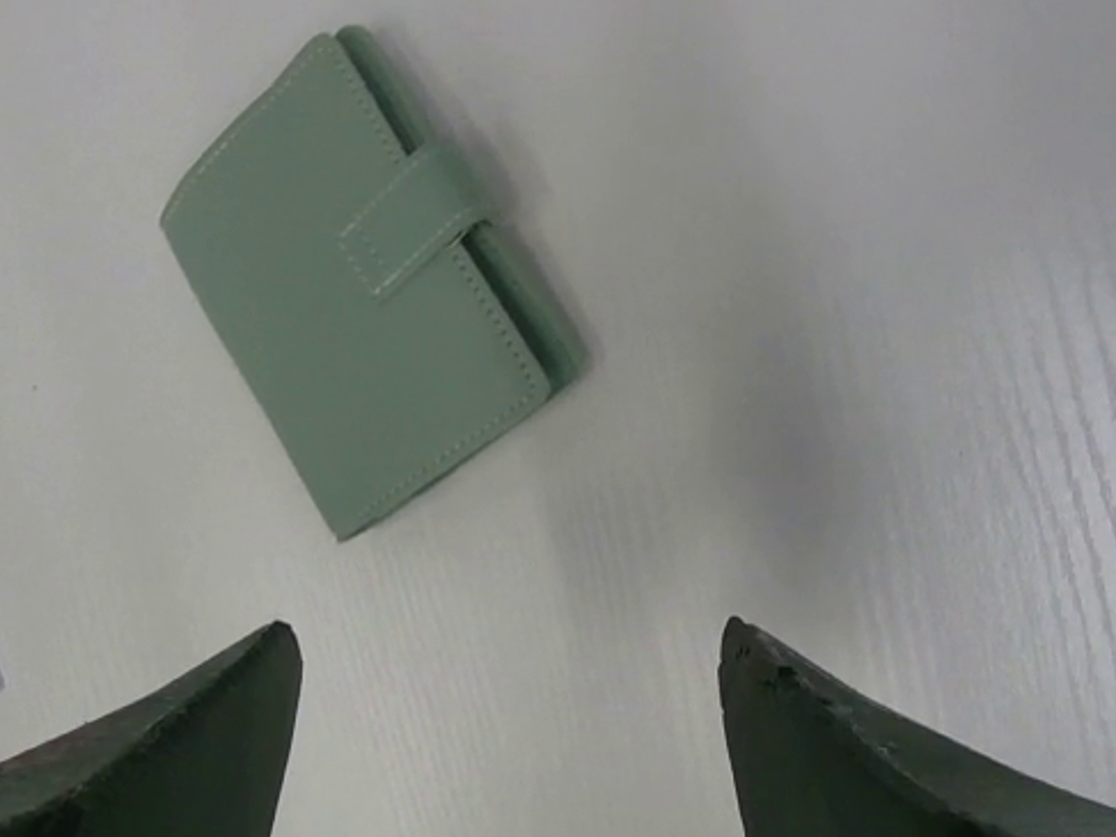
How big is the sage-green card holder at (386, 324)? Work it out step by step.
Real span ≈ 10.5 cm
Edges: (247, 108), (468, 454)
Apparent span = √((468 - 247)² + (454 - 108)²) = 411 px
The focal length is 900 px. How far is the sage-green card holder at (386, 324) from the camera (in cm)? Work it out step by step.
Depth = focal length × real span / apparent span = 900 × 10.5 / 411 = 23.0 cm
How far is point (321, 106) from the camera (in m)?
0.215
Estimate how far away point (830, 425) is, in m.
0.201
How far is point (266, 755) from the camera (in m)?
0.130
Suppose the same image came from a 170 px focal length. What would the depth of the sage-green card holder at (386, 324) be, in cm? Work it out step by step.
Depth = focal length × real span / apparent span = 170 × 10.5 / 411 = 4.3 cm
